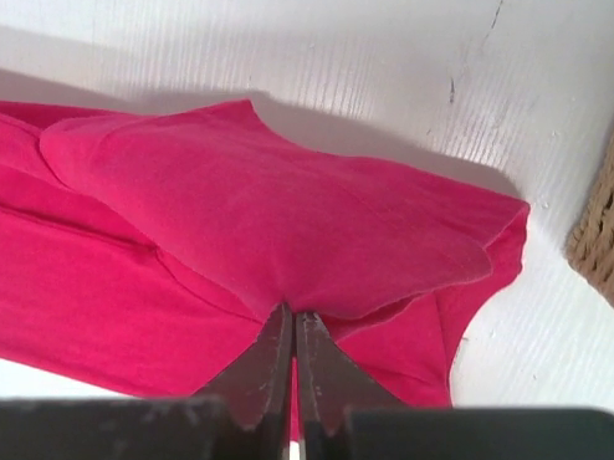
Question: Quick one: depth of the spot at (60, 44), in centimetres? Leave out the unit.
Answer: 31.2

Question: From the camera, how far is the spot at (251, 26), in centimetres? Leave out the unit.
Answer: 28.7

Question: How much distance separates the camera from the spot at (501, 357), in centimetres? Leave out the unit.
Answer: 31.4

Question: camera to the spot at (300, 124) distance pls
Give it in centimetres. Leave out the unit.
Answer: 29.7

